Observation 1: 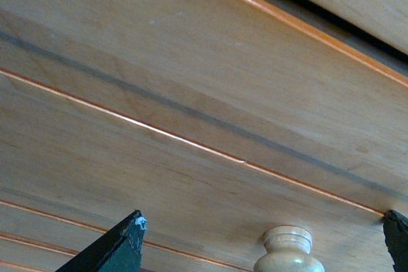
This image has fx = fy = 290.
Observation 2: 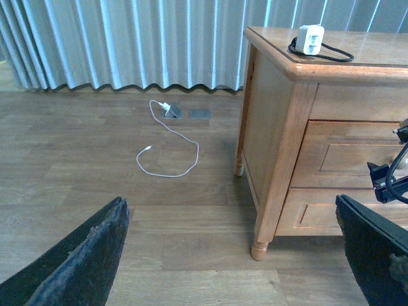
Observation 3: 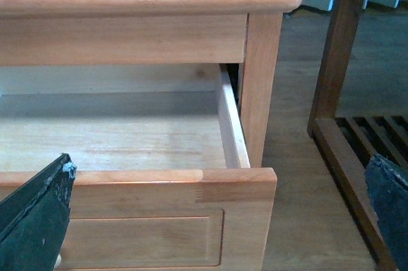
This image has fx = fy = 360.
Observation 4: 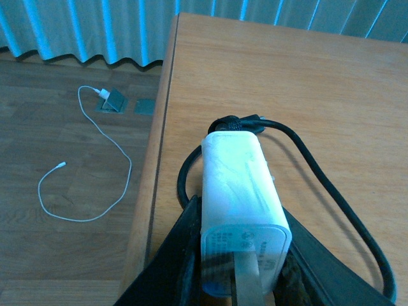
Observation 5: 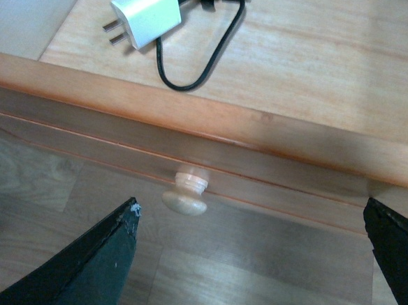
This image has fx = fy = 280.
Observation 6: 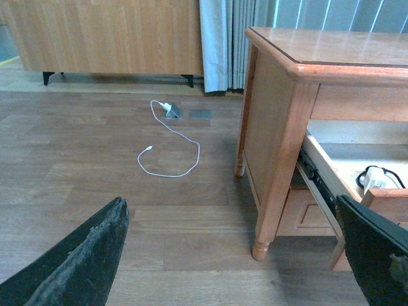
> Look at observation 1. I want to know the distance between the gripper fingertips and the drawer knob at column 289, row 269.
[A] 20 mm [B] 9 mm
A
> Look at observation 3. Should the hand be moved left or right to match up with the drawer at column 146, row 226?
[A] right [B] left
B
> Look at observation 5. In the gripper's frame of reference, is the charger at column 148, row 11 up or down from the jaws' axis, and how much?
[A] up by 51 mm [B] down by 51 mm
A
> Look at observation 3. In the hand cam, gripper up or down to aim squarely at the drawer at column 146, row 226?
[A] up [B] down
B
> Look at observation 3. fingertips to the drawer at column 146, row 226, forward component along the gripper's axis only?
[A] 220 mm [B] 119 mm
B
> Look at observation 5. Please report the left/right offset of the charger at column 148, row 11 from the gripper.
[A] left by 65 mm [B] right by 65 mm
A
